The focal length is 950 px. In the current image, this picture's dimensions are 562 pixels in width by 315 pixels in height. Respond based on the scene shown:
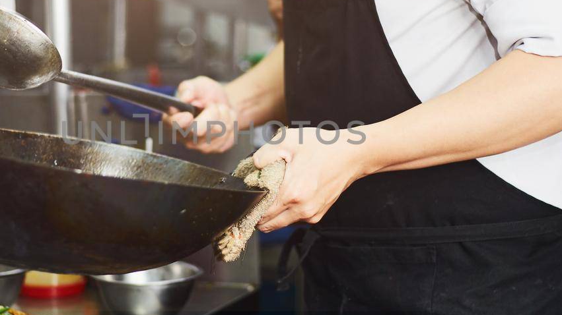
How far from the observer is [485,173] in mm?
1187

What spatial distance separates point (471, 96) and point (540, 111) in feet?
0.24

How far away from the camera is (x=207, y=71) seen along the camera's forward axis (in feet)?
12.3

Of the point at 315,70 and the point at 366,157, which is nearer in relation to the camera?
the point at 366,157

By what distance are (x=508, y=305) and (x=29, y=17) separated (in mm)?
1374

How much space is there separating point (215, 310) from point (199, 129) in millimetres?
316

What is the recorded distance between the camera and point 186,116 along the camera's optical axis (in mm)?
1464

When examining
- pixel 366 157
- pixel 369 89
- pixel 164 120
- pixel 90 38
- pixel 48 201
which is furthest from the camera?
pixel 90 38

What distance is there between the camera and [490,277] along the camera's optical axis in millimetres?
1174

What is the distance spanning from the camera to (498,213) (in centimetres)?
119

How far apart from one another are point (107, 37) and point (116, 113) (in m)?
2.56

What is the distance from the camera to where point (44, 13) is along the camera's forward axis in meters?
1.98

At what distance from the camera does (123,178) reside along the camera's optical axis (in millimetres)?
840

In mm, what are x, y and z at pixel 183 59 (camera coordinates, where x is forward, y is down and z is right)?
(5164, -539, -537)

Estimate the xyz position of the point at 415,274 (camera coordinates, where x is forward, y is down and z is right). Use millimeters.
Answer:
(1193, 145, 165)

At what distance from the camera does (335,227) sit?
4.16 feet

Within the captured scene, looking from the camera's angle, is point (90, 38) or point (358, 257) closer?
point (358, 257)

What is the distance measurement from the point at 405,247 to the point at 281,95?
19.6 inches

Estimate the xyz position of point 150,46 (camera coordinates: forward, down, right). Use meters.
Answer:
(5.36, -0.64, -0.74)

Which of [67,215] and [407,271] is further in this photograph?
[407,271]

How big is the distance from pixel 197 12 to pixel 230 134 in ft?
7.30

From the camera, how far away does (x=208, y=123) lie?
147 centimetres

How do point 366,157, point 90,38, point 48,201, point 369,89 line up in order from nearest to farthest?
point 48,201 < point 366,157 < point 369,89 < point 90,38
